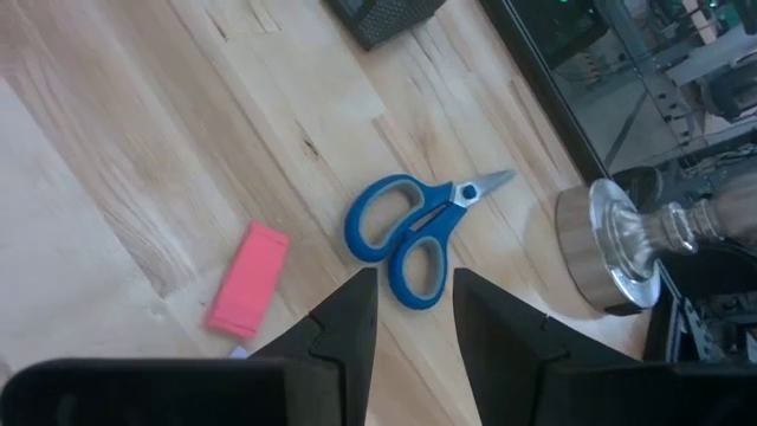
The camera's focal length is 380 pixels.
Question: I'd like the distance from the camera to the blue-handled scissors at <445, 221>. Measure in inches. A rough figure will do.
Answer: 10 inches.

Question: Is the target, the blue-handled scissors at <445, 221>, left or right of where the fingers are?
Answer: Pretty sure it's right.

